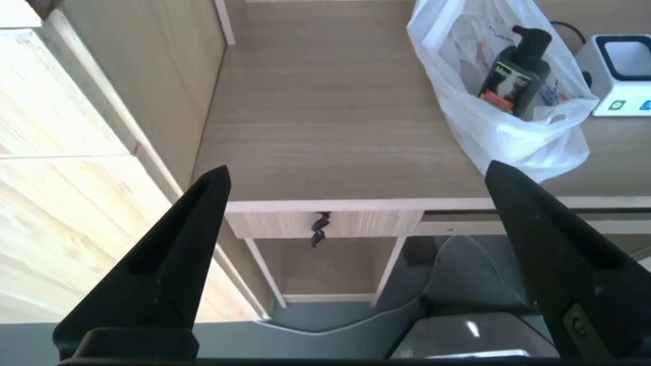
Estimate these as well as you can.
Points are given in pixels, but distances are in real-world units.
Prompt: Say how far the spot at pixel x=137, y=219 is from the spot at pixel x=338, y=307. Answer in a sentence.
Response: The straight-line distance between the spot at pixel x=137, y=219 and the spot at pixel x=338, y=307 is 74.3 cm.

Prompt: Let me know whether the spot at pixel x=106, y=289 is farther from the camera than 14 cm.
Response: no

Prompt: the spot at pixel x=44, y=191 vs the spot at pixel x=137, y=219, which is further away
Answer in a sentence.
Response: Seen from the camera, of the spot at pixel x=44, y=191 and the spot at pixel x=137, y=219 the further one is the spot at pixel x=137, y=219.

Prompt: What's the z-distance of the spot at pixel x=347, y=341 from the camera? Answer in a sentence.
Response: Looking through the camera, the spot at pixel x=347, y=341 is about 99.4 cm away.

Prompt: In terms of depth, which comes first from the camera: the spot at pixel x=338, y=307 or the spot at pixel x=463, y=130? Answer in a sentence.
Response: Weighing the spot at pixel x=338, y=307 against the spot at pixel x=463, y=130 for camera distance, the nearer is the spot at pixel x=463, y=130.

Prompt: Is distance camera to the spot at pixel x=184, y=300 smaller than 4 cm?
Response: no

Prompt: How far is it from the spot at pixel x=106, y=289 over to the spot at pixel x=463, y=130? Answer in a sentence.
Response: Taking depth into account, the spot at pixel x=106, y=289 and the spot at pixel x=463, y=130 are 43.5 cm apart.

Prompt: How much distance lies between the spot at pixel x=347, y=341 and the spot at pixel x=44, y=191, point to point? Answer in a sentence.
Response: The distance from the spot at pixel x=347, y=341 to the spot at pixel x=44, y=191 is 84.7 cm.

